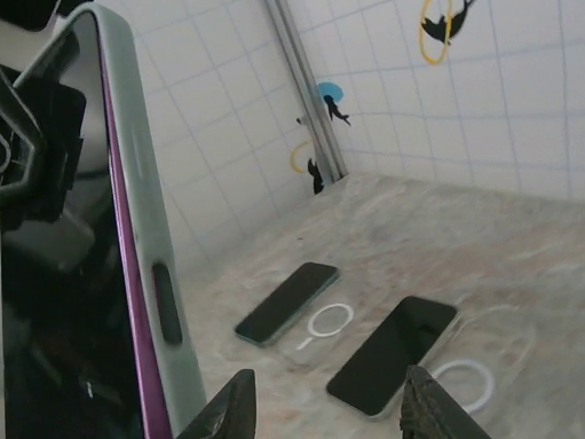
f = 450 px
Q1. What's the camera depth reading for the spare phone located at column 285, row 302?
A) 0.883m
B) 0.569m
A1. B)

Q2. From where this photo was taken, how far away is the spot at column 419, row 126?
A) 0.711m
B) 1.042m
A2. A)

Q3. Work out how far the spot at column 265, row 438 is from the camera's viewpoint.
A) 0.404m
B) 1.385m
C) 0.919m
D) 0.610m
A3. A)

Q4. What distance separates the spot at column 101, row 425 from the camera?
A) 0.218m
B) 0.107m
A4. B)

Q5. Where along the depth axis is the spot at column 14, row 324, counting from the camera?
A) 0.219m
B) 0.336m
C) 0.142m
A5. C)

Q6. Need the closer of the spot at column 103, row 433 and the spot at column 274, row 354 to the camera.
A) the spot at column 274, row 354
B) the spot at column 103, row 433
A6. B)

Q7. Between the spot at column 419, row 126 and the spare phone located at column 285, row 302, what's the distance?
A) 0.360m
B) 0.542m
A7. A)

